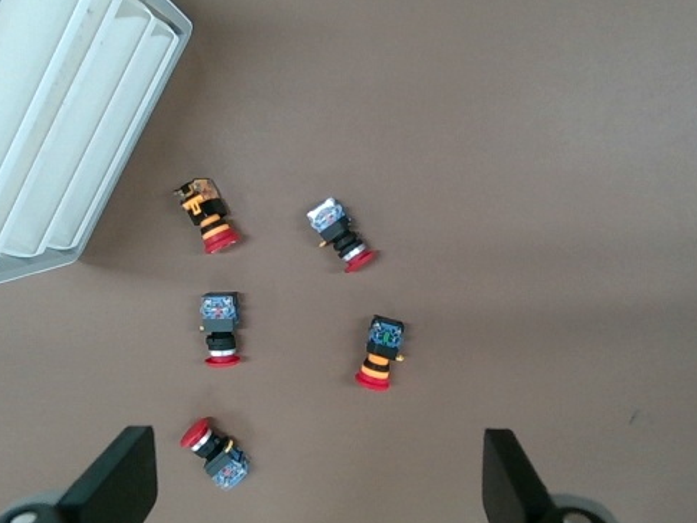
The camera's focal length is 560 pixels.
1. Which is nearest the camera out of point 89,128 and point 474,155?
point 89,128
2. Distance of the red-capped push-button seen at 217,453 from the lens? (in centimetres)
around 62.0 cm
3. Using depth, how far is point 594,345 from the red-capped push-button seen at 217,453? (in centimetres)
around 43.6 cm
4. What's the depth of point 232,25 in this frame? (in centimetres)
around 57.6 cm
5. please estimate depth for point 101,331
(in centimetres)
around 62.2 cm
